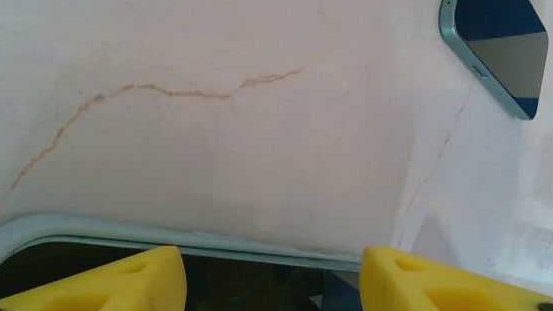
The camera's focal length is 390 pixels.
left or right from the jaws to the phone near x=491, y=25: right
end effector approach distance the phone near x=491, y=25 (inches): 6
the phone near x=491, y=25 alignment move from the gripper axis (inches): right 5 and up 1
